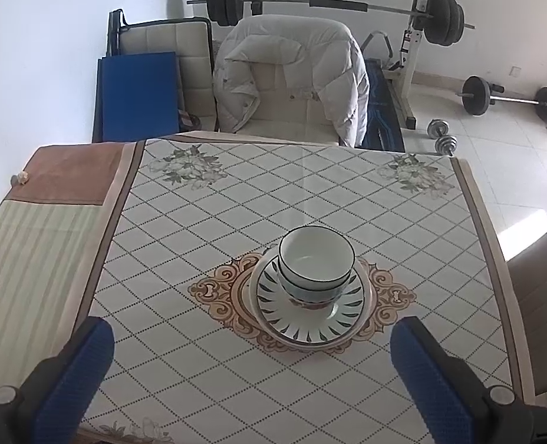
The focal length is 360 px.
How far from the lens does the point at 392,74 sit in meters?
2.229

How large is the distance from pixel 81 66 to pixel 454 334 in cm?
130.2

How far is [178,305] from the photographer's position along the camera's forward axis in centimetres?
60.2

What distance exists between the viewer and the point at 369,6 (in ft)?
5.775

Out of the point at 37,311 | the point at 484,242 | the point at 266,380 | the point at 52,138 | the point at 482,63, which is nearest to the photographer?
the point at 266,380

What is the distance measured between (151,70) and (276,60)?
0.464 metres

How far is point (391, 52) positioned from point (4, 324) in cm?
251.7

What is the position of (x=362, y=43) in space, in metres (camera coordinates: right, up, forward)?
(0.615, 1.197, 2.170)

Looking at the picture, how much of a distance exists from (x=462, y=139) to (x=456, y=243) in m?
1.690

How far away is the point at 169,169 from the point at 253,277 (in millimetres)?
373

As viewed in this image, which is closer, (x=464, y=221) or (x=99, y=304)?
(x=99, y=304)

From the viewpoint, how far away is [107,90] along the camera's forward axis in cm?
116.8

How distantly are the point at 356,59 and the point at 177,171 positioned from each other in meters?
0.792

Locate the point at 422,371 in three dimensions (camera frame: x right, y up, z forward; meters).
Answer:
(0.045, -0.044, 0.094)

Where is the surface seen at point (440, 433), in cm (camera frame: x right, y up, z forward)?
(4.7, -5.8, 7.9)

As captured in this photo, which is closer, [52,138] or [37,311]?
[37,311]

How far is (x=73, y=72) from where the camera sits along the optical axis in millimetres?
987

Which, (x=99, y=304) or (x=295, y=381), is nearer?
(x=295, y=381)

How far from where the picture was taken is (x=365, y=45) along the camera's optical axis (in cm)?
216.6

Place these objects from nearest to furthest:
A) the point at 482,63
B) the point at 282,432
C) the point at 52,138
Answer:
the point at 282,432, the point at 52,138, the point at 482,63

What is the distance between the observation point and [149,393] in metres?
0.502

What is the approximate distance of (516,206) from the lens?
171.6 cm

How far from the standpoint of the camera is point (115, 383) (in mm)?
507
